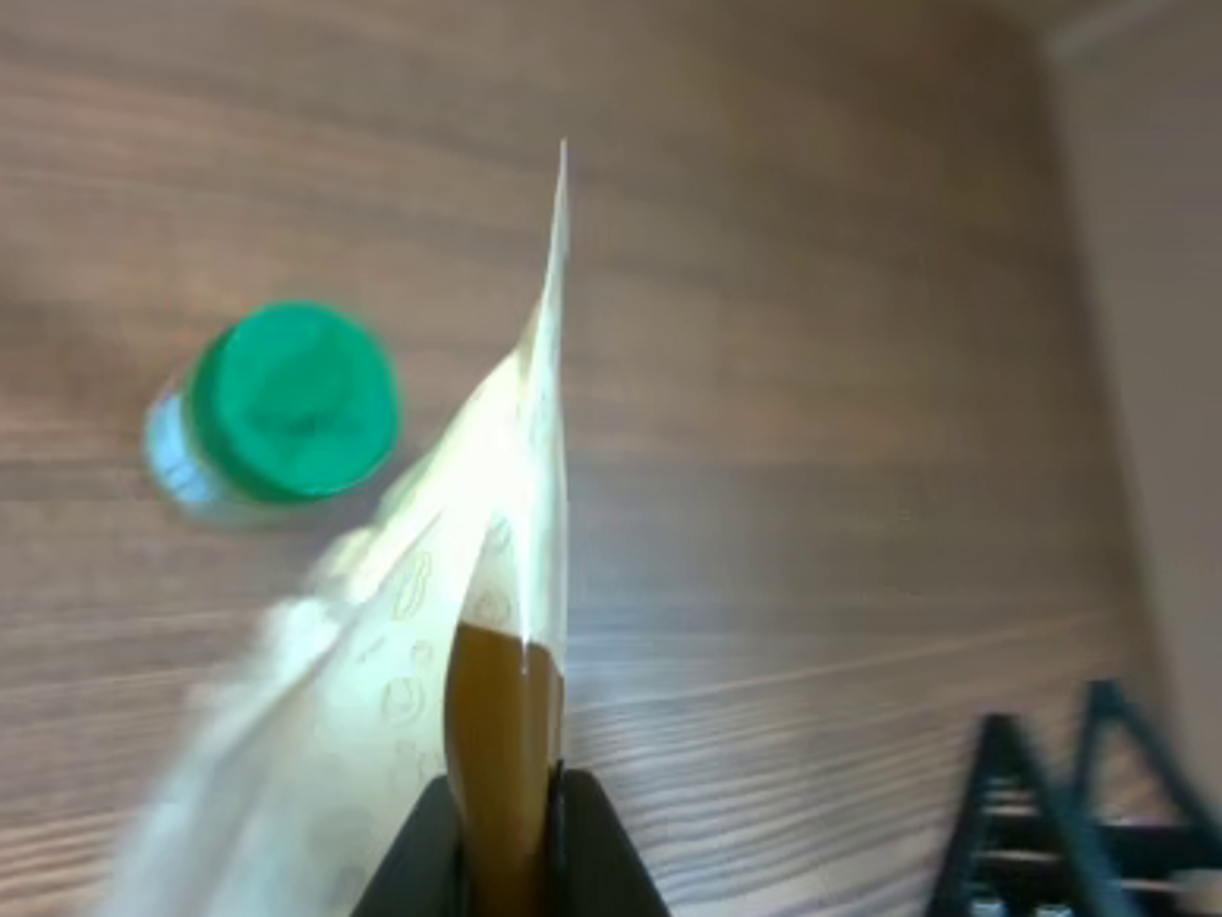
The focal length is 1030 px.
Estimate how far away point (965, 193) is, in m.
0.772
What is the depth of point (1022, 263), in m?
0.803
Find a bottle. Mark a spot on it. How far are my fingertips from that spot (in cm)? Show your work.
Where the fingertips would meet: pixel (508, 827), depth ≈ 9.5 cm
Bottle: pixel (275, 426), depth ≈ 33.0 cm
Ahead = object depth - fingertip depth = 33.0 - 9.5 = 23.5 cm
Right of the fingertips ≈ -7.7 cm
Down from the fingertips ≈ -4.6 cm
Straight-line distance = √(ahead² + right² + down²) = √(23.5² + (-7.7)² + (-4.6)²) = 25.2 cm
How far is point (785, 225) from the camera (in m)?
0.637
